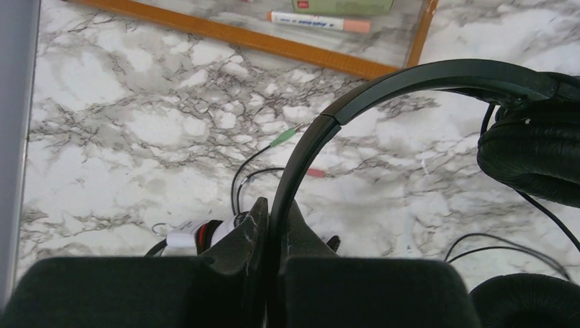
distant one of point (524, 65), point (160, 63): point (160, 63)
camera-to-point (472, 173) distance (cm): 33.6
Euclidean point (211, 124)–point (160, 63) (cm): 11.4
real distance point (472, 173) to point (37, 199) (cm): 56.4
point (211, 124) depth (from camera) (cm): 38.1
sensor-to-point (37, 199) distance (cm): 40.6
range point (233, 98) to point (524, 65) (cm): 34.7
